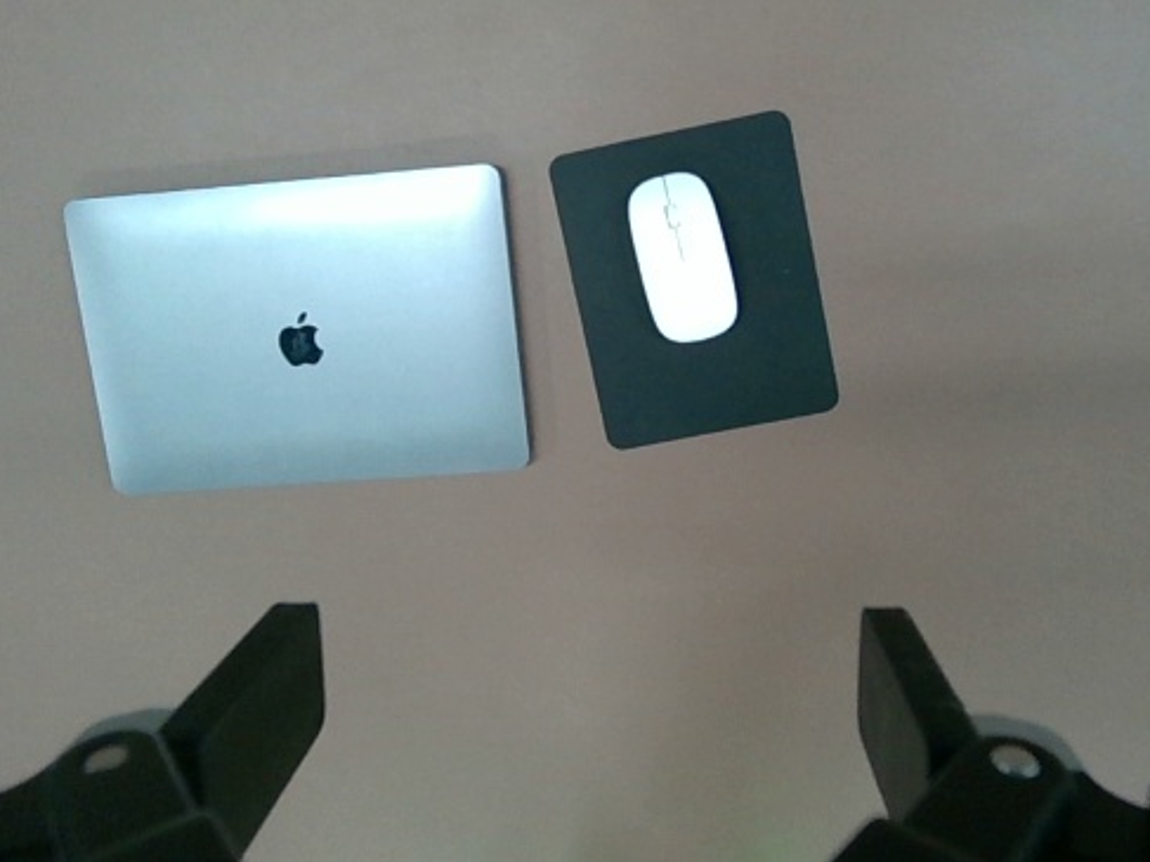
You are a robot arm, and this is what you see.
Operator: Among the white mouse at x=674, y=218 and the silver laptop at x=291, y=334, which one is larger lengthwise?
Robot: the silver laptop
